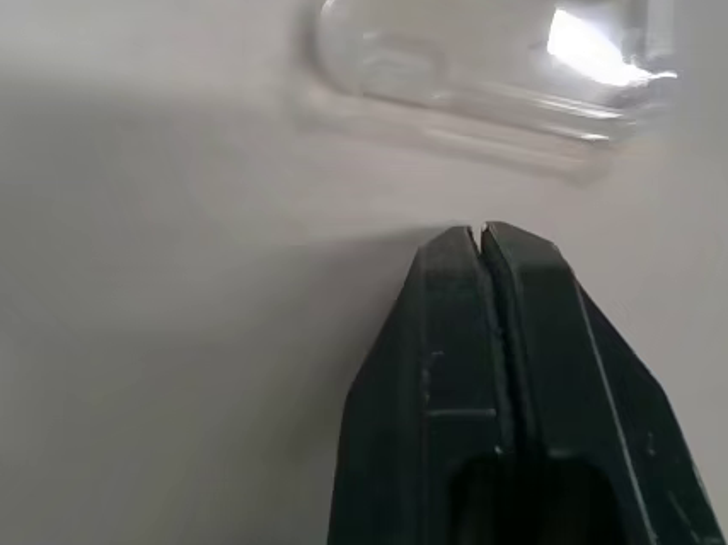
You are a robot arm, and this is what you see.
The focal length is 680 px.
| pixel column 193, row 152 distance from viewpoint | 10.4 centimeters |
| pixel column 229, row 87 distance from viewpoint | 10.5 centimeters |
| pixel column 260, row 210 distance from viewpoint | 10.2 centimeters |
